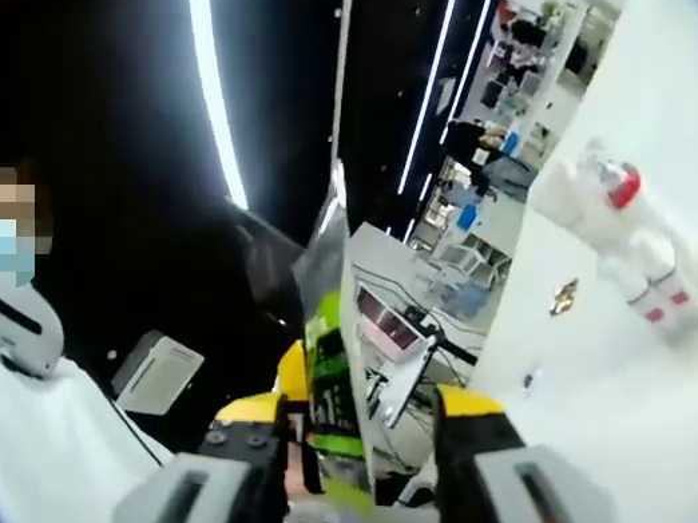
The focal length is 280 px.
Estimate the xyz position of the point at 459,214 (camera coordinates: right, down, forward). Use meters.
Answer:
(1.358, -0.586, 3.253)

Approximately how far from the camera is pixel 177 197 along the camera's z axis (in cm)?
196.0

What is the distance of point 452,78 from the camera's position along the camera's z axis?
431.4cm

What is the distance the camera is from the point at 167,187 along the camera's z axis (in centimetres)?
183.9

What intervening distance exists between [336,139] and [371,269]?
252.6 cm

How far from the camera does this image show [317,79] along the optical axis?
93.79 inches

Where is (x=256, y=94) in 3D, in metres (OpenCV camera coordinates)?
(-0.795, -1.412, 1.975)

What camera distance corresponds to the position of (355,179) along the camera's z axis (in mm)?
4388

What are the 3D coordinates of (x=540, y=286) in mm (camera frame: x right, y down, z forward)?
(407, 52, 494)

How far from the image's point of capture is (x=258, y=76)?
1.864 m

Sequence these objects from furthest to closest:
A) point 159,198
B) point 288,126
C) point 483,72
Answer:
1. point 483,72
2. point 288,126
3. point 159,198

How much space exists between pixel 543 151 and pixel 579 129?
142.83 inches

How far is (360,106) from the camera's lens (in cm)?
328.5

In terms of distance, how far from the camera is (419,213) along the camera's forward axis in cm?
535.1

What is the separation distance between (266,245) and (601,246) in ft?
2.254

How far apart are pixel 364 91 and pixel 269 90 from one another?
1564mm

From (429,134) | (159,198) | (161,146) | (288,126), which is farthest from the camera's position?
(429,134)

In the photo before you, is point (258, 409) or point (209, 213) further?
point (209, 213)

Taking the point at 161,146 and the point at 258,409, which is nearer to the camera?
the point at 258,409

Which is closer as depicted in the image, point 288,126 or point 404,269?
point 288,126

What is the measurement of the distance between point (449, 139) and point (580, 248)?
7.217 ft

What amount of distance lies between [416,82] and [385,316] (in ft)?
14.590

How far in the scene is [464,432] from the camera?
69mm
